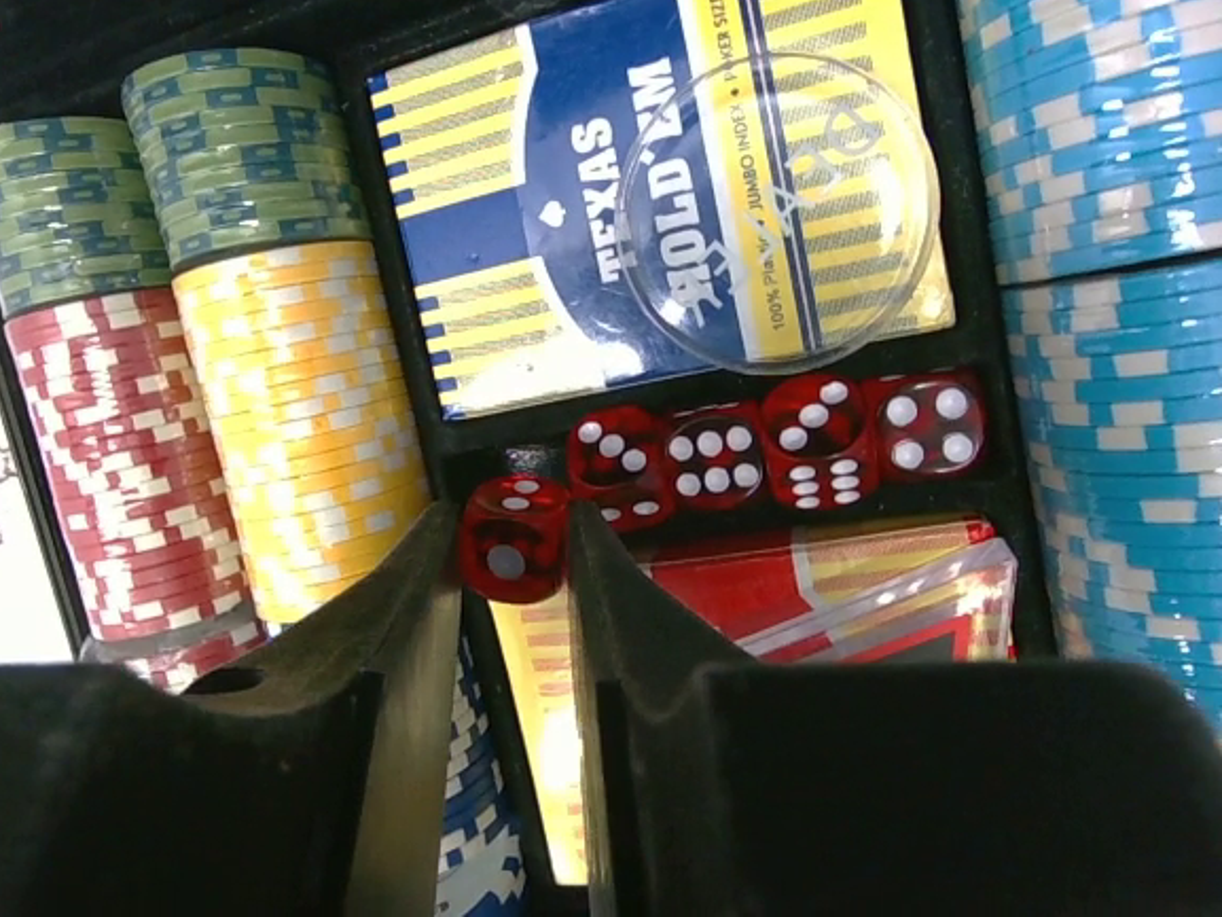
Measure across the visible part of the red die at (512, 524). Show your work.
True size ~ 2.3 cm
Edges: (505, 602), (518, 475)
Apparent size = sqrt((518 - 505)**2 + (602 - 475)**2) = 128 px
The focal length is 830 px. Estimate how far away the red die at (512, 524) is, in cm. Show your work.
Distance = focal length * true size / apparent size = 830 * 2.3 / 128 = 14.9 cm
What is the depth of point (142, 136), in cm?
14.9
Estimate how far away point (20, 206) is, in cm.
15.6
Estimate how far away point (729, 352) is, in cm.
13.9
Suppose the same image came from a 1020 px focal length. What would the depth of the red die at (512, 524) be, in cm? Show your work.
Distance = focal length * true size / apparent size = 1020 * 2.3 / 128 = 18.3 cm
